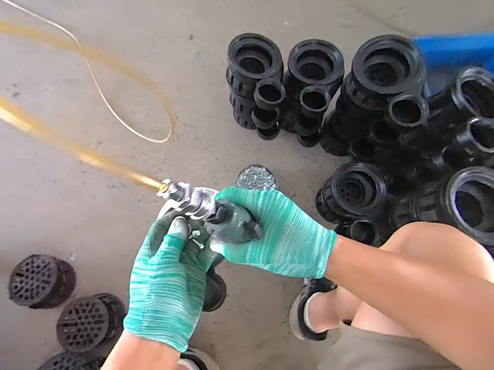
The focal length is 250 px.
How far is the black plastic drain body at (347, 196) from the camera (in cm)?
74.1
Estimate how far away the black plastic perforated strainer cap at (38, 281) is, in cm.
73.4
